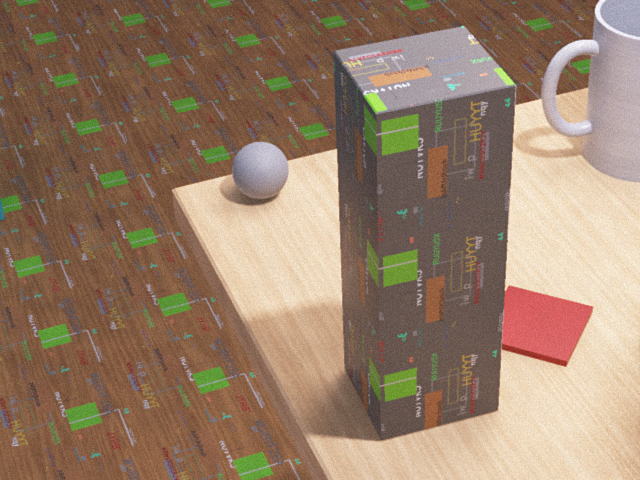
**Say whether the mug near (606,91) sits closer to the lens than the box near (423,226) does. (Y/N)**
N

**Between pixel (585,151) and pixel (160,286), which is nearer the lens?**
pixel (585,151)

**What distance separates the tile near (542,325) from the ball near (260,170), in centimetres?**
approximately 22.7 centimetres

